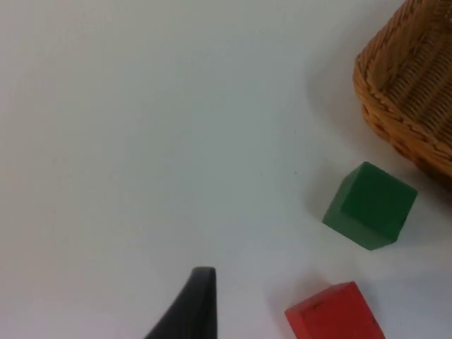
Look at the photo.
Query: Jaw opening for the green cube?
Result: 63 millimetres
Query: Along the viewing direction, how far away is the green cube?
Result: 342 millimetres
